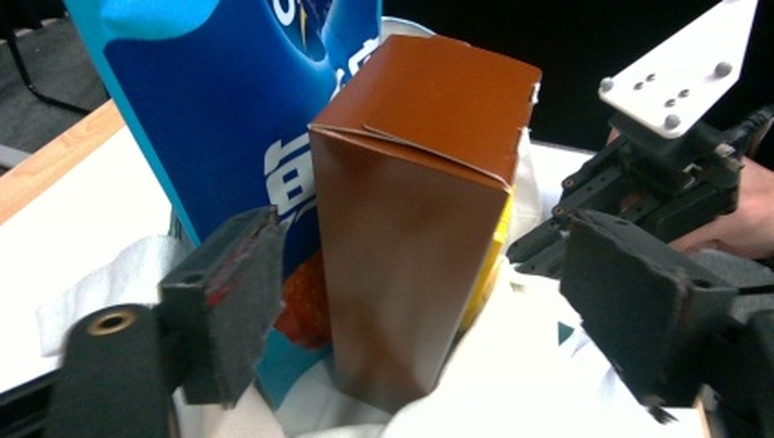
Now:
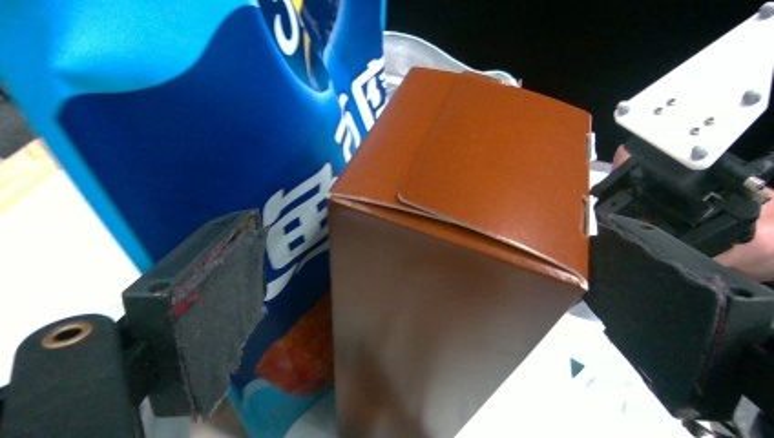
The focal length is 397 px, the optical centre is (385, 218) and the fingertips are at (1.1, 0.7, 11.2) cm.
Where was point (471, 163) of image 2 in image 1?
[429, 102]
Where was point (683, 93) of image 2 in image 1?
[662, 68]
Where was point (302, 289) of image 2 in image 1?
[301, 239]
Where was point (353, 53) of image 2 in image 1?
[349, 32]
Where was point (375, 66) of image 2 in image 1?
[370, 45]
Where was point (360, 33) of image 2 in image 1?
[356, 14]
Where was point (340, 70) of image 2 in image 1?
[337, 47]
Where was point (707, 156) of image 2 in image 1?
[679, 124]
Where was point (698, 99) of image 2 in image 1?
[675, 73]
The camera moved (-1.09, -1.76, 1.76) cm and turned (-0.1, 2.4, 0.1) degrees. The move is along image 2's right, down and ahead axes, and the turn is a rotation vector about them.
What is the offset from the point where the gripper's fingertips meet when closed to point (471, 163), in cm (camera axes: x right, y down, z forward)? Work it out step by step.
In image 1: (429, 102)
Lens distortion: small
Without the rotation = (429, 102) rotated by (0.1, -2.4, -0.1) degrees = (412, 102)
Disparity in y = 102 − 163 = -61 px
Pixels from centre = 102 − 218 = -116 px
Depth = (focal length × move down − pixels from centre × move ahead) ÷ disparity = (397 × (-1.76) − (-116) × 1.76) ÷ (-61) = (-698.72 − (-204.16)) ÷ (-61) = -494.56 ÷ (-61) = 8.1 cm
Right of the camera = (x − centre x) × depth ÷ focal length = (471 − 385) × 8.1 ÷ 397 = 1.8 cm
Down from the camera = (y − centre y) × depth ÷ focal length = (163 − 218) × 8.1 ÷ 397 = -1.1 cm
From the fingertips = (right, down, depth) − fingertips = (1.8, -1.1, 8.1) − (1.1, 0.7, 11.2) = (0.7, -1.8, -3.1) cm
Between the fingers? no
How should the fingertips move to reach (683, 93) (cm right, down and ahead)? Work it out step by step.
In image 1: (662, 68)
Lens distortion: small
Without the rotation = (662, 68) rotated by (0.1, -2.4, -0.1) degrees = (638, 71)
Disparity in x = 638 − 683 = -45 px
Pixels from centre = 638 − 385 = 253 px
Depth = (focal length × move right − pixels from centre × move ahead) ÷ disparity = (397 × (-1.09) − 253 × 1.76) ÷ (-45) = (-432.73 − 445.28) ÷ (-45) = -878.01 ÷ (-45) = 19.5 cm
Right of the camera ≈ 14.9 cm
Down from the camera ≈ -6.2 cm
From the fingertips = (right, down, depth) − fingertips = (14.9, -6.2, 19.5) − (1.1, 0.7, 11.2) = (13.8, -6.9, 8.3) cm
Between the fingers? no
